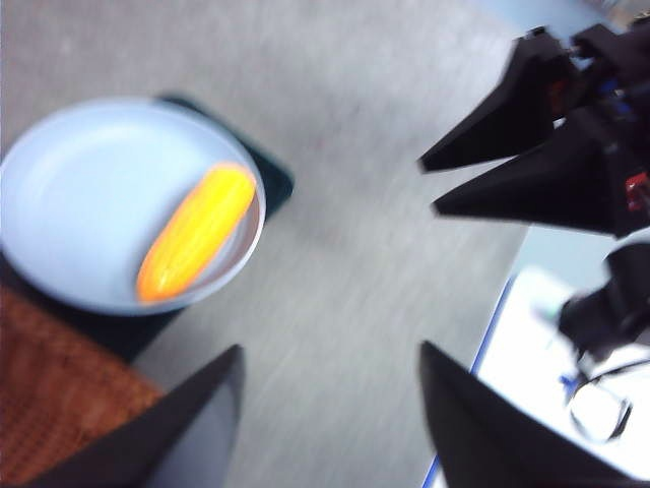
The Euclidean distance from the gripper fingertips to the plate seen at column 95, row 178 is 36.1 cm.
